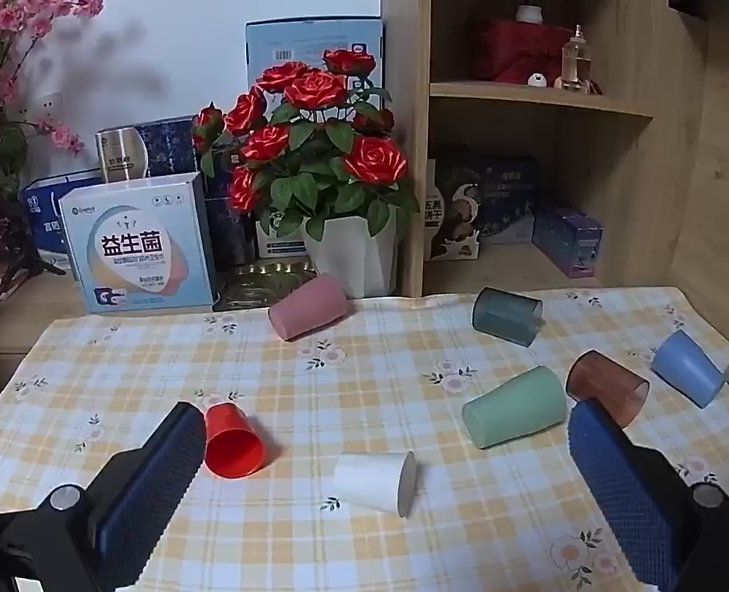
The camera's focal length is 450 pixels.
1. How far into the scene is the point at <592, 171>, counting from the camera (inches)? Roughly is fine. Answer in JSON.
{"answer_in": 33}
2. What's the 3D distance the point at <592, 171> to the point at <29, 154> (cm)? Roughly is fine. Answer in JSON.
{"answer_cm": 133}
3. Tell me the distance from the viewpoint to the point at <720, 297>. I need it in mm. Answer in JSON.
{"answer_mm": 622}
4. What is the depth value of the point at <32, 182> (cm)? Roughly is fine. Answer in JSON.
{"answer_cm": 88}
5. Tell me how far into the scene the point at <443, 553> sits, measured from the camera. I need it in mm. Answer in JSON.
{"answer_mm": 358}
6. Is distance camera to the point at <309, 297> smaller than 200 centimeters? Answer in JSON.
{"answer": true}
